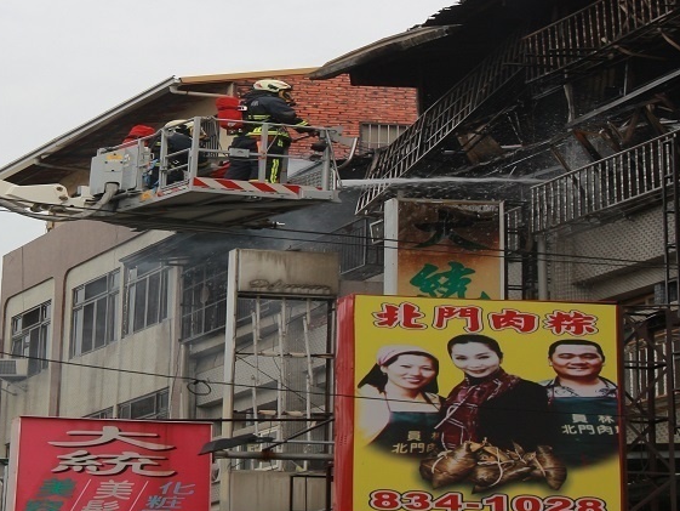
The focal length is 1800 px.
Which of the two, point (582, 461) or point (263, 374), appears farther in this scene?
point (263, 374)

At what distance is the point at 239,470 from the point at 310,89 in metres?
13.0

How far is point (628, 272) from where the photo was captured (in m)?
25.1

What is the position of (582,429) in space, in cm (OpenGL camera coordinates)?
(276, -198, -2095)

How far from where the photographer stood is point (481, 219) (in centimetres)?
2616

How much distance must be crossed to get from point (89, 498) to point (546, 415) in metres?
8.34

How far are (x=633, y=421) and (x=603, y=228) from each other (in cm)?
468

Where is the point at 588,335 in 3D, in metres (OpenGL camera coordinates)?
(2.88, -0.92, -21.22)

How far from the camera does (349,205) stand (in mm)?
31373

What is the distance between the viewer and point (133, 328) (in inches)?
1419

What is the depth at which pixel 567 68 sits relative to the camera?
26.6m

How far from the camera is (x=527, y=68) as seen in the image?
27392 mm

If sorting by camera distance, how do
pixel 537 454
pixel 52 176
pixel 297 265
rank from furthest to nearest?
pixel 52 176 → pixel 297 265 → pixel 537 454

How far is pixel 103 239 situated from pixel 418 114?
9922mm

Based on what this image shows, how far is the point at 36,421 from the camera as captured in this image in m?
26.4

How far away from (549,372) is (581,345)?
500mm

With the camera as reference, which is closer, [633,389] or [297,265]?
[633,389]

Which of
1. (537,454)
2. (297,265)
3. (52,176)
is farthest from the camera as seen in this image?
(52,176)

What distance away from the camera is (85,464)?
26534mm

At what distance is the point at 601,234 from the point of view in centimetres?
2557

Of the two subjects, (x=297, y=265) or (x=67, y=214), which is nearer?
(x=67, y=214)

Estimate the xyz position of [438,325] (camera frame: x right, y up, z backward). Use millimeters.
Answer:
(1142, -819, -21232)

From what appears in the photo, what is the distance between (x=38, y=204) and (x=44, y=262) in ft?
64.4
